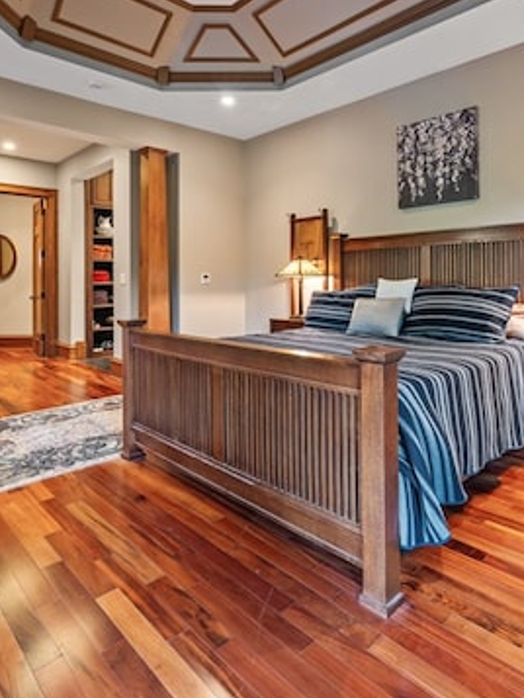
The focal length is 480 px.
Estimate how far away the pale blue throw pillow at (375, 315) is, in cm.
333.8
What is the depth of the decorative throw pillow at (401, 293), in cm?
369.7
